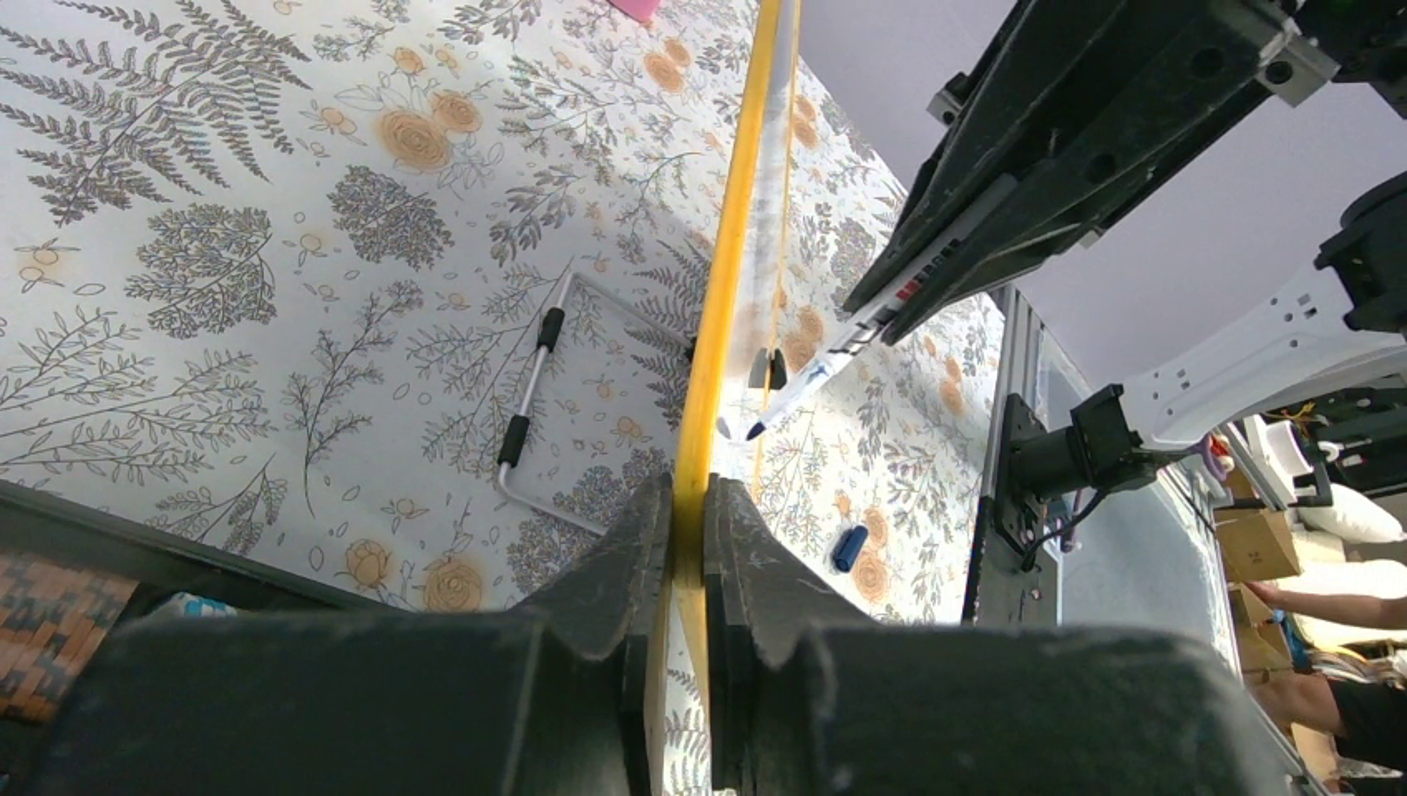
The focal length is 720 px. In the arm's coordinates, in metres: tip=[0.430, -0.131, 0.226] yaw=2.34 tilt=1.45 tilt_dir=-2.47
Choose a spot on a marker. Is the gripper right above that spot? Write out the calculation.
Marker: pixel (876, 314)
Where the gripper would land: (382, 658)
Error right in the image: about 0.073 m
Error up in the image: about 0.083 m
Image right, in the arm's axes = (cos(yaw), sin(yaw)) = (cos(2.34), sin(2.34)) = (-0.696, 0.718)
Image up, in the arm's axes = (-sin(yaw), cos(yaw)) = (-0.718, -0.696)
Move = error right * image right + error up * image up = 0.073 * (-0.696, 0.718) + 0.083 * (-0.718, -0.696) = (-0.110, -0.005) m
New position = tip + move = (0.430, -0.131) + (-0.110, -0.005) = (0.320, -0.136) m
Distance to move = sqrt((-0.110)^2 + (-0.005)^2) = 0.110 m
Lined up (within 0.02 m)? 0.110 >= 0.02, so no
